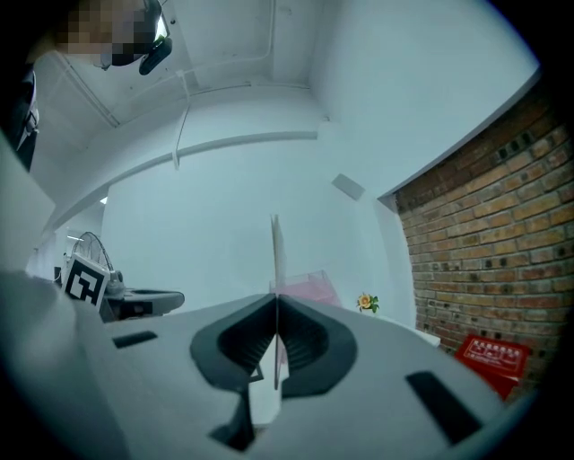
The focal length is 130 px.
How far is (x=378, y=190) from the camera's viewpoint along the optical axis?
0.696m

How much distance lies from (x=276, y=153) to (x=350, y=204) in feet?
2.194

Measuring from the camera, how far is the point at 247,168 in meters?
0.909

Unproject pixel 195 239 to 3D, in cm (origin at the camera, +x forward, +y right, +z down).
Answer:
(77.7, -57.0, 6.0)

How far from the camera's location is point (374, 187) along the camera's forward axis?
726mm

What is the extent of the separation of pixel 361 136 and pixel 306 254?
853 millimetres

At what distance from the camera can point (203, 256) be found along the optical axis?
76.0cm

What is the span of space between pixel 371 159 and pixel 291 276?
0.865 meters

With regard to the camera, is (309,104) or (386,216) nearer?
(386,216)

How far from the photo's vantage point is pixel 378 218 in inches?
29.23

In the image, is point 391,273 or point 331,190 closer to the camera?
point 391,273

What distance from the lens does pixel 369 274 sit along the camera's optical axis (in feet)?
2.643

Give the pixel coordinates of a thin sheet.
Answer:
(275, 252)

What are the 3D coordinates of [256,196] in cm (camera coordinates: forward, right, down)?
(86.7, -19.1, -22.2)

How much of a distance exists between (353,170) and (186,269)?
1.263 metres

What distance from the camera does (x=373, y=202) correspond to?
76.2cm

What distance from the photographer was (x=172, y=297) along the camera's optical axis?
0.175m
